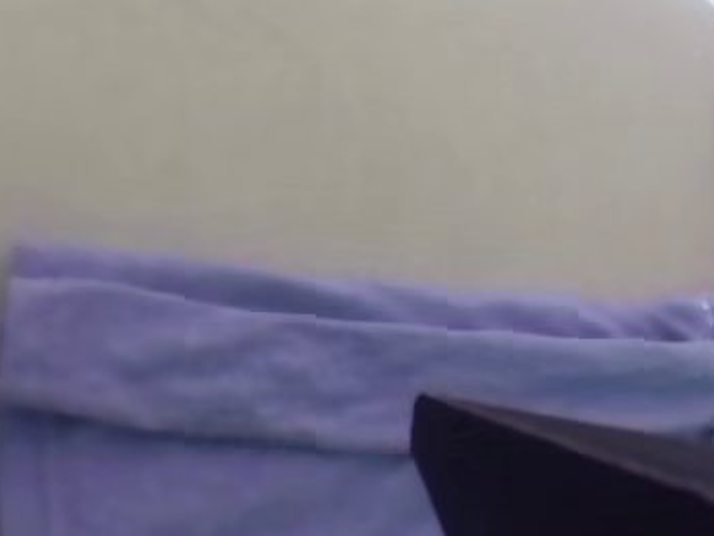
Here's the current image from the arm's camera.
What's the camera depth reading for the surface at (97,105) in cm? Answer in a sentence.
Measured from the camera, the surface at (97,105) is 24.6 cm away.
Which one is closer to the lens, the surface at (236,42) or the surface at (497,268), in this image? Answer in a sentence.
Looking at the surface at (236,42) and the surface at (497,268), the camera sits closer to the surface at (236,42).
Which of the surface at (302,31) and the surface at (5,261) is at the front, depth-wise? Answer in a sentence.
Of the surface at (302,31) and the surface at (5,261), the camera is closer to the surface at (5,261).
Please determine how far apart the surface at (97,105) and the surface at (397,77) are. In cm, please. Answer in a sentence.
The surface at (97,105) and the surface at (397,77) are 15.0 cm apart.
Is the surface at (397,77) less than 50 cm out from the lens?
yep
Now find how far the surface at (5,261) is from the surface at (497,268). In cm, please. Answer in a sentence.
A string stretched from the surface at (497,268) to the surface at (5,261) would measure 22.9 cm.
